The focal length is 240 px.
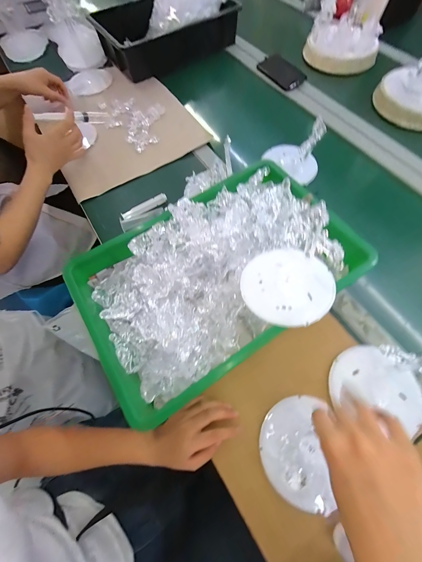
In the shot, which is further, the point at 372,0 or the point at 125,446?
the point at 372,0

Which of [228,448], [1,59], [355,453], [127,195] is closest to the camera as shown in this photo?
[355,453]

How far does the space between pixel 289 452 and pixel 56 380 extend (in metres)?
0.76

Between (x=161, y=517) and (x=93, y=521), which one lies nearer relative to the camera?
(x=93, y=521)

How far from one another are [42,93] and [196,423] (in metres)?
0.89

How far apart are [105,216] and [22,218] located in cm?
17.0

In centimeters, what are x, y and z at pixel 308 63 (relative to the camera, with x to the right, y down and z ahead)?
(30.3, -67.5, 74.7)

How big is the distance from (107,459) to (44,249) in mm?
478

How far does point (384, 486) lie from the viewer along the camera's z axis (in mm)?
177

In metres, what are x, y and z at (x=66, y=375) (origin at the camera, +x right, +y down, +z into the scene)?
(-0.472, 0.309, 0.790)

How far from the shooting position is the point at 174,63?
2.419ft

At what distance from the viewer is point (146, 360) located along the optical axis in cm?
35.7

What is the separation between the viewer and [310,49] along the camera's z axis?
715mm

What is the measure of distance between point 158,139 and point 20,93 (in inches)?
16.05

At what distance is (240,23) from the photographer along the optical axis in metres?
1.12

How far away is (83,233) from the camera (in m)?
0.66

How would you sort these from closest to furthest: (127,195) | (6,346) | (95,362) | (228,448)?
1. (228,448)
2. (127,195)
3. (6,346)
4. (95,362)

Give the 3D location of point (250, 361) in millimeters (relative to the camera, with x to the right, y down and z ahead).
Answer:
(64, 130, 392)

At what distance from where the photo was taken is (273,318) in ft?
1.08

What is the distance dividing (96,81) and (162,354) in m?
0.92

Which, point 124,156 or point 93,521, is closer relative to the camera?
point 93,521

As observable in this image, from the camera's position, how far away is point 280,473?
12.60 inches

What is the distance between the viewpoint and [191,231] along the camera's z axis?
375mm
